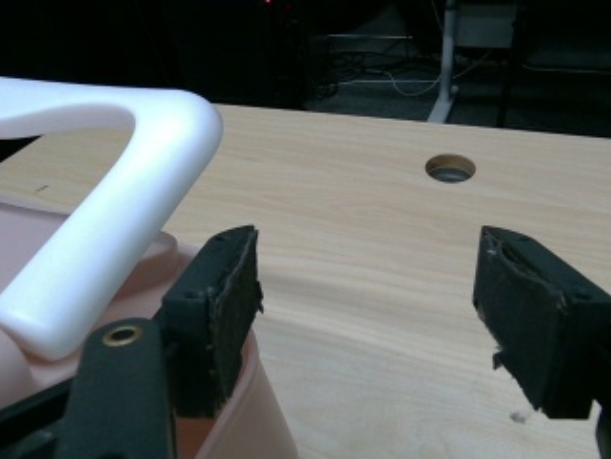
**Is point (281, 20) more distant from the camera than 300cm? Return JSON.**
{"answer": false}

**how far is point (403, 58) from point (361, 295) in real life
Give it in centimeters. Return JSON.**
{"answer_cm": 200.4}

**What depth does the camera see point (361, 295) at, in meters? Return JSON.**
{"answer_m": 0.316}

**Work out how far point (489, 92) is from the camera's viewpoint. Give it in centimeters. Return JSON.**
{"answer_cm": 169.2}

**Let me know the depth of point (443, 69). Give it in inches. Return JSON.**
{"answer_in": 60.7}

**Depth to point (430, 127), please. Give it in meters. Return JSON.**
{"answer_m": 0.468}

